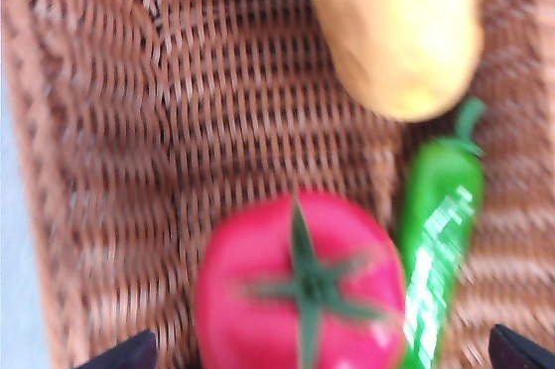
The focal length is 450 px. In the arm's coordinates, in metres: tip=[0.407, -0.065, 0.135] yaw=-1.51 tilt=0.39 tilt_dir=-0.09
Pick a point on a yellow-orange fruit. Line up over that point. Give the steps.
Yellow-orange fruit: pixel (402, 47)
Where the gripper would land: (324, 326)
Error right in the image ≈ 0.030 m
Error up in the image ≈ 0.099 m
Image right, in the arm's axes = (cos(yaw), sin(yaw)) = (cos(-1.51), sin(-1.51)) = (0.061, -0.998)
Image up, in the arm's axes = (-sin(yaw), cos(yaw)) = (0.998, 0.061)
Move = error right * image right + error up * image up = 0.030 * (0.061, -0.998) + 0.099 * (0.998, 0.061) = (0.101, -0.024) m
New position = tip + move = (0.407, -0.065) + (0.101, -0.024) = (0.508, -0.089) m
Length of the move = sqrt(0.101^2 + (-0.024)^2) = 0.104 m
Lined up to begin with (within 0.02 m)? 0.104 >= 0.02, so no
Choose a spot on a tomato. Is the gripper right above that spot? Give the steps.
Tomato: pixel (298, 307)
Where the gripper would land: (324, 326)
Error right in the image ≈ -0.009 m
Error up in the image ≈ 0.007 m
Image right, in the arm's axes = (cos(yaw), sin(yaw)) = (cos(-1.51), sin(-1.51)) = (0.061, -0.998)
Image up, in the arm's axes = (-sin(yaw), cos(yaw)) = (0.998, 0.061)
Move = error right * image right + error up * image up = -0.009 * (0.061, -0.998) + 0.007 * (0.998, 0.061) = (0.006, 0.009) m
New position = tip + move = (0.407, -0.065) + (0.006, 0.009) = (0.413, -0.056) m
Length of the move = sqrt(0.006^2 + 0.009^2) = 0.011 m
Lined up (within 0.02 m)? 0.011 < 0.02, so yes
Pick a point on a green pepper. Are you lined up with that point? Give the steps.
Green pepper: pixel (432, 281)
Where the gripper would land: (324, 326)
Error right in the image ≈ 0.049 m
Error up in the image ≈ 0.010 m
Image right, in the arm's axes = (cos(yaw), sin(yaw)) = (cos(-1.51), sin(-1.51)) = (0.061, -0.998)
Image up, in the arm's axes = (-sin(yaw), cos(yaw)) = (0.998, 0.061)
Move = error right * image right + error up * image up = 0.049 * (0.061, -0.998) + 0.010 * (0.998, 0.061) = (0.013, -0.048) m
New position = tip + move = (0.407, -0.065) + (0.013, -0.048) = (0.420, -0.113) m
Length of the move = sqrt(0.013^2 + (-0.048)^2) = 0.050 m
Lined up (within 0.02 m)? 0.050 >= 0.02, so no
